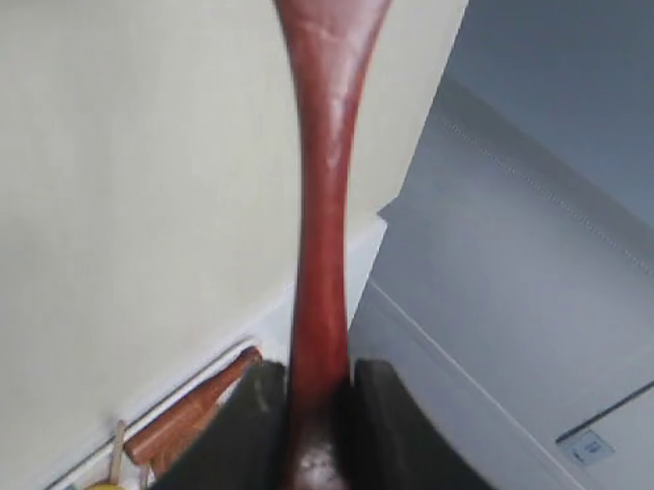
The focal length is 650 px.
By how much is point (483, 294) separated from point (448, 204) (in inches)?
8.45

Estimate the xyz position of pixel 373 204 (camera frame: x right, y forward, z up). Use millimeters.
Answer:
(46, 646, 40)

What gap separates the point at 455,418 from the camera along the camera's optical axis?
166.5cm

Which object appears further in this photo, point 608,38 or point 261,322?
point 608,38

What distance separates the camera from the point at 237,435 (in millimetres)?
89

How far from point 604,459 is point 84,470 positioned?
3.661ft

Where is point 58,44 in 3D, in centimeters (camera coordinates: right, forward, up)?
(-10.1, 24.4, 7.5)

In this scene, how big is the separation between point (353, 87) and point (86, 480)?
1.820 feet

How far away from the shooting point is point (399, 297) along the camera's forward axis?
1.513 metres

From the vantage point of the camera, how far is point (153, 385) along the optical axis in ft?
1.794

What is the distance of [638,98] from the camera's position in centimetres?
74.6

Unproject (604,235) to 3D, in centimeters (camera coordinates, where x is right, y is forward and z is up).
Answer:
(40.1, 94.5, 1.4)

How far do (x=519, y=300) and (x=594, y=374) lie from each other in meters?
0.184

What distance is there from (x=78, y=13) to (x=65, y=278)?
6.24 inches

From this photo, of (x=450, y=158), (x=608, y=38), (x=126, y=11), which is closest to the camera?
(x=126, y=11)

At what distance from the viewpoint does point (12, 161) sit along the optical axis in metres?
0.266

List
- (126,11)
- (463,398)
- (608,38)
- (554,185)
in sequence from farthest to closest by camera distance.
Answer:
(463,398)
(554,185)
(608,38)
(126,11)

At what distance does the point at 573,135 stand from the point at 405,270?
0.624 metres

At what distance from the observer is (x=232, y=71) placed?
0.332 metres

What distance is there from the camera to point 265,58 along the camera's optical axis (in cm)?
34.5

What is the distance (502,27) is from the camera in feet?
2.697

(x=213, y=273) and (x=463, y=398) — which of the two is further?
(x=463, y=398)

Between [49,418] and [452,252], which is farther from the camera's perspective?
[452,252]
